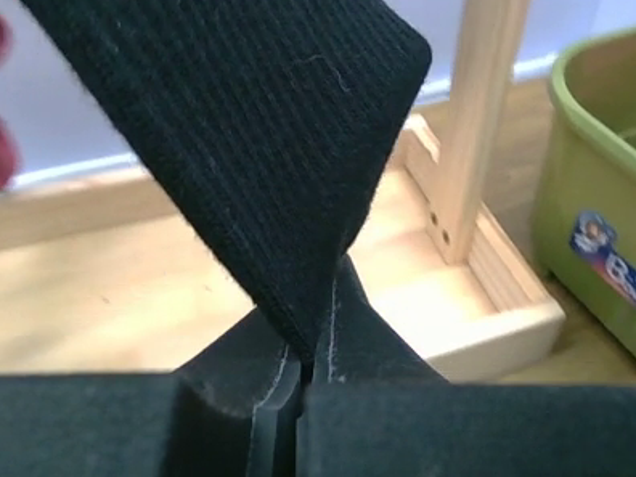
Estimate the true distance between the spot at 471,171 and the black striped-cuff knitted sock at 185,37.
[A] 26.3 centimeters
[B] 53.2 centimeters
[C] 75.6 centimeters
[D] 37.4 centimeters
D
Estimate the true distance between the spot at 252,365 and the spot at 318,302.
[A] 3.4 centimeters
[B] 1.9 centimeters
B
Estimate the true distance between the spot at 228,135 and the spot at 124,74.
[A] 1.8 centimeters
[B] 3.6 centimeters
A
Estimate the true distance between the spot at 405,224 and the spot at 275,66.
[A] 44.7 centimeters
[B] 81.2 centimeters
[C] 147.5 centimeters
A
Guess how far the black striped-cuff knitted sock at 185,37 is from the lens.
[A] 3.7 centimeters
[B] 5.5 centimeters
[C] 8.2 centimeters
C
